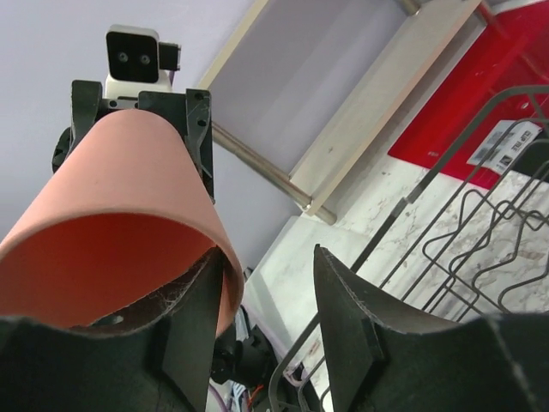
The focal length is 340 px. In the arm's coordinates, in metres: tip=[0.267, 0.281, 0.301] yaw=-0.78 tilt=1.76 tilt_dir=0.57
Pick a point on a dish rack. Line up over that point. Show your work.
Dish rack: pixel (477, 261)
Where the gripper would land: (268, 253)
Offset right in the image ≈ 0.038 m
Offset up in the image ≈ 0.168 m (as if seen from straight overhead; perspective puts the point's pixel below the landing spot)
Image right, in the arm's axes = (cos(yaw), sin(yaw)) = (cos(-0.78), sin(-0.78)) = (0.711, -0.703)
Image up, in the arm's axes = (-sin(yaw), cos(yaw)) = (0.703, 0.711)
Move = offset right × image right + offset up × image up = 0.038 × (0.711, -0.703) + 0.168 × (0.703, 0.711) = (0.145, 0.093) m
Target = tip + move = (0.267, 0.281) + (0.145, 0.093) = (0.412, 0.374) m
Distance to move = √(0.145² + 0.093²) = 0.172 m
Already lined up (within 0.02 m)? 0.172 ≥ 0.02, so no
